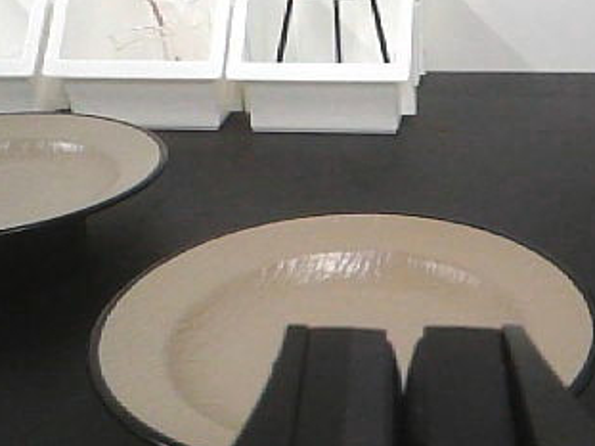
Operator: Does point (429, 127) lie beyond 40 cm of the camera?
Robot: Yep.
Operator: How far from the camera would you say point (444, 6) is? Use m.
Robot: 0.962 m.
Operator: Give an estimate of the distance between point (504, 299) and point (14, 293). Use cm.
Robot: 29.0 cm.
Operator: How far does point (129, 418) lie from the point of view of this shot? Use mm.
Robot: 375 mm.
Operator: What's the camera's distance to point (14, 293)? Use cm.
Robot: 57.7 cm.
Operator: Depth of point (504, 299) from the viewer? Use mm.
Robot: 448 mm.
